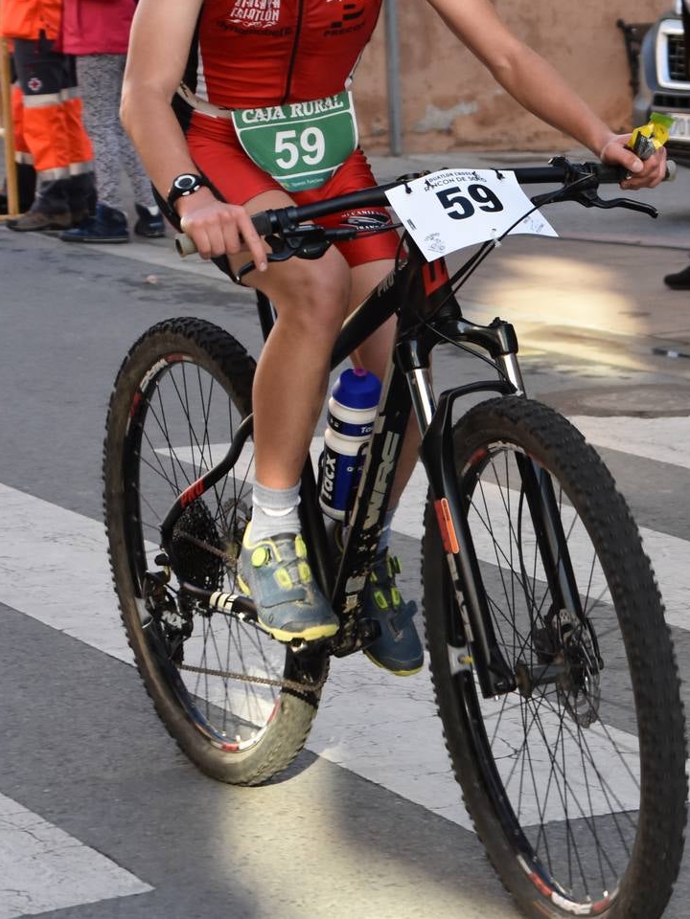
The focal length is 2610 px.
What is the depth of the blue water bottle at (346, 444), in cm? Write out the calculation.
Endpoints: (364, 369), (328, 517)
Physical size ≈ 25.4 cm
Size in pixels = √((364 − 328)² + (517 − 369)²) = 152 px
Depth = focal length × physical size / size in pixels = 2610 × 25.4 / 152 = 436.1 cm
